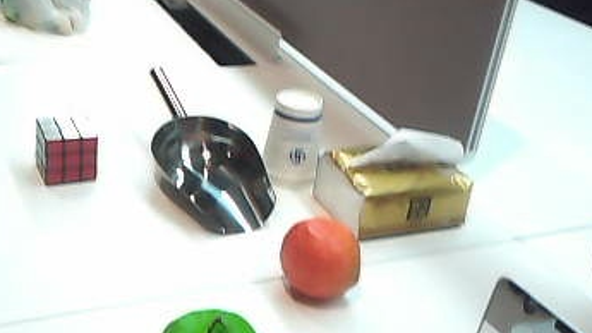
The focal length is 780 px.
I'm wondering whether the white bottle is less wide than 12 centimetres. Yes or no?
Yes.
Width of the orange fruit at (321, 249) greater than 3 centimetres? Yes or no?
Yes.
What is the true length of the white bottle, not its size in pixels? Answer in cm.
10.8 centimetres.
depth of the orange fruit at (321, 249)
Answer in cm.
68.0 centimetres.
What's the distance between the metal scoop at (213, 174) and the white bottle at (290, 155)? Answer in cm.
9.6 centimetres.
